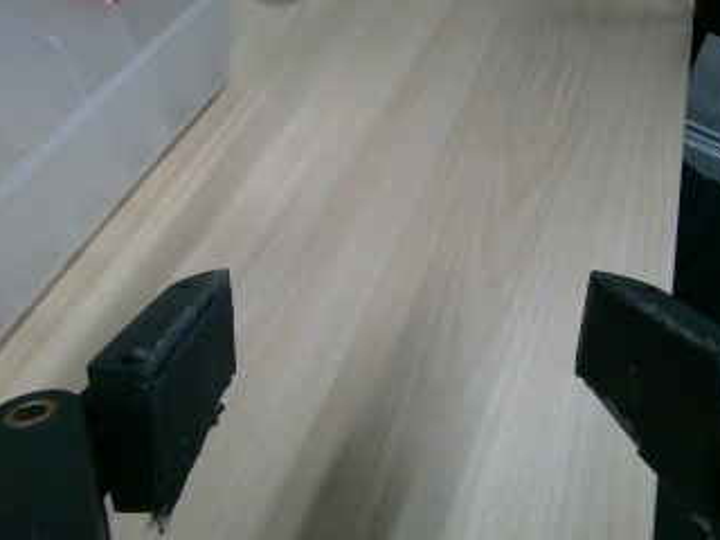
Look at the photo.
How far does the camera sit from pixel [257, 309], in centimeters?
16.4 cm
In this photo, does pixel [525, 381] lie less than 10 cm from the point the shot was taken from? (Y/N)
N
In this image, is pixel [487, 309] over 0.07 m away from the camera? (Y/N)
Y
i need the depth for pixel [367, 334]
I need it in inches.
6.5 in
